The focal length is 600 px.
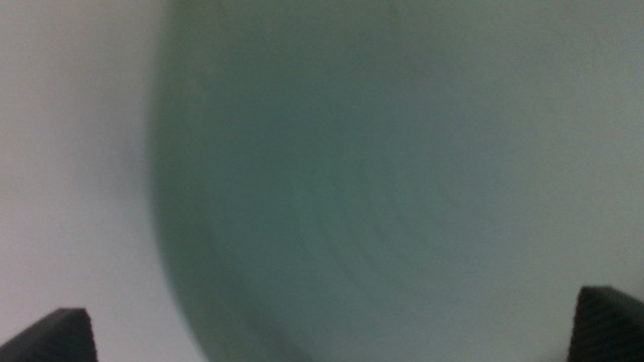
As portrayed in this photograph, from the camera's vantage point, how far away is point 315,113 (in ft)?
0.505

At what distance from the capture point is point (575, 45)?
17.0 centimetres

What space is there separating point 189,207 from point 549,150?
106mm

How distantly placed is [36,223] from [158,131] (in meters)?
0.036

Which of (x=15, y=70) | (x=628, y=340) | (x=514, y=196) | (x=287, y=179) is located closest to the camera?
(x=628, y=340)

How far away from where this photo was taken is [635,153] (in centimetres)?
19.0

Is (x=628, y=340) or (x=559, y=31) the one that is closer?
(x=628, y=340)

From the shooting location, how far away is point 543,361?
0.636 ft

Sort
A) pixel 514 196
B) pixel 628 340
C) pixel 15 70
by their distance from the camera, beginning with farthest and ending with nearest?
pixel 514 196, pixel 15 70, pixel 628 340

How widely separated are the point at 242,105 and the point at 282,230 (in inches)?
1.38

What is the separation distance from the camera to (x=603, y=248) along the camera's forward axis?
19.6 centimetres

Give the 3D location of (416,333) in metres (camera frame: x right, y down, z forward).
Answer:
(0.028, 0.046, 0.180)

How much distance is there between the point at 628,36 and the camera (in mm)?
174

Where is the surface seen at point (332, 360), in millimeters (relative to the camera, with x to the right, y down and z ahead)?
(3, 52, 174)

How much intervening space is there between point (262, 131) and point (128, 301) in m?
0.056

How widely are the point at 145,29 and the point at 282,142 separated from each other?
0.042 m

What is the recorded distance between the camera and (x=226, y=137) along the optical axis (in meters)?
0.150

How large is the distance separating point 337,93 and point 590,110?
0.080 meters

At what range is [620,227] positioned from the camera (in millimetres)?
196

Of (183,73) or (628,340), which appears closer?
(628,340)

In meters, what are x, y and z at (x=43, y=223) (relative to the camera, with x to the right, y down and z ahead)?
(-0.067, 0.010, 0.144)

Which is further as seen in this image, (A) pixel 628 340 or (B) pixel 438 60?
(B) pixel 438 60

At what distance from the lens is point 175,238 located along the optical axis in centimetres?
15.3
